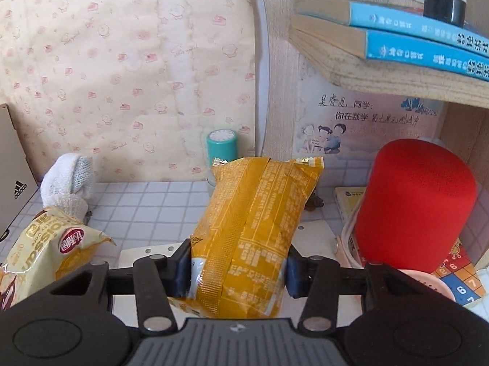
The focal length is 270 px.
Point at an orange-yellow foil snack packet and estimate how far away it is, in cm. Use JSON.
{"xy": [256, 219], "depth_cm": 11.6}
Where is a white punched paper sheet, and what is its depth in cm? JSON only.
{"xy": [314, 234], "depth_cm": 20.7}
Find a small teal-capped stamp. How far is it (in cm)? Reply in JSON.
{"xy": [222, 145], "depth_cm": 22.0}
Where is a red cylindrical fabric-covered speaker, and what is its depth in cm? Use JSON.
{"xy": [416, 205], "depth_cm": 12.0}
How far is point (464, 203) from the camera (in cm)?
11.2
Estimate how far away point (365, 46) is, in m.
0.067
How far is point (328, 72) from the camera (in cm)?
8.7
